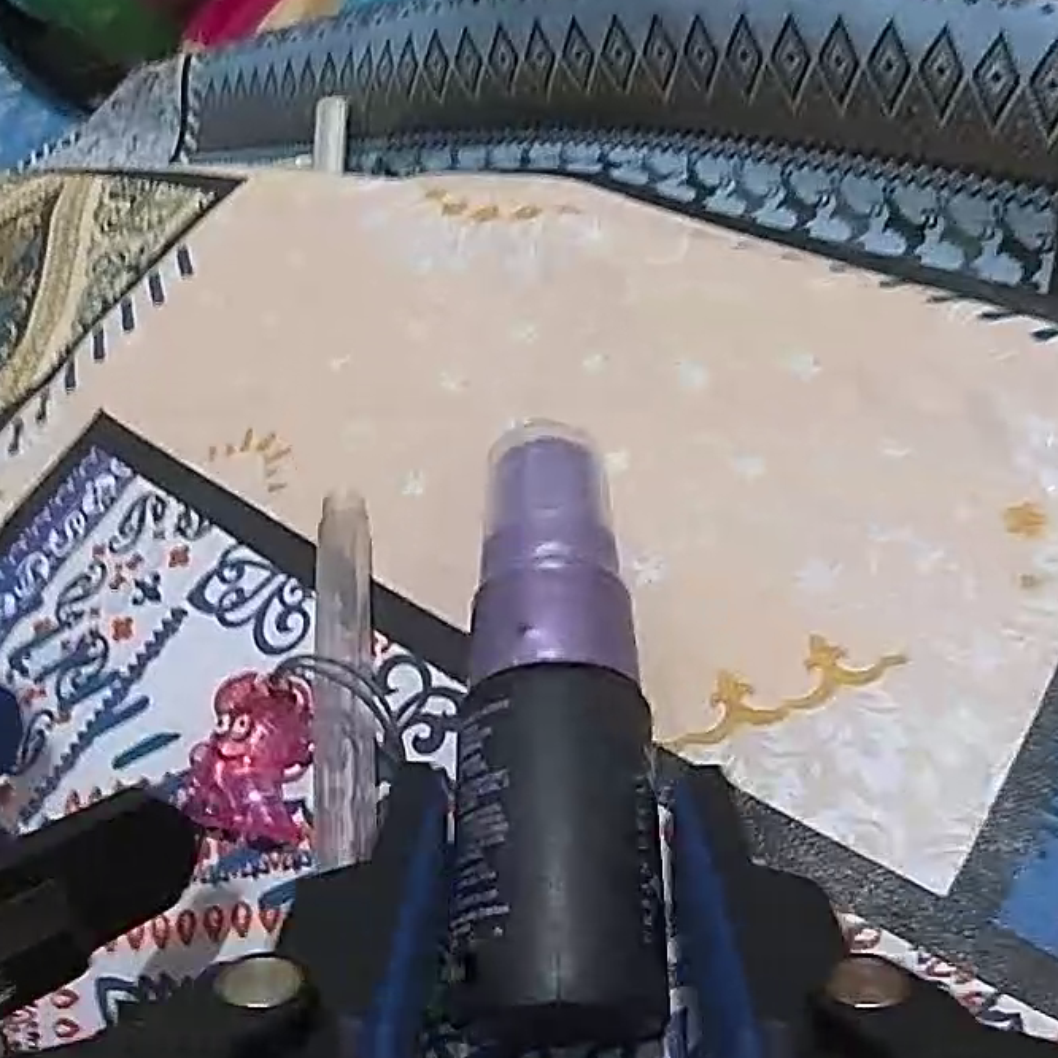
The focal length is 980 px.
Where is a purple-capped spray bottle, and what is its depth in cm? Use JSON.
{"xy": [553, 814], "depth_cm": 10.4}
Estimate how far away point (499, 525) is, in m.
0.135
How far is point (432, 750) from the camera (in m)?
0.137
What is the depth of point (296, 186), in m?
0.221
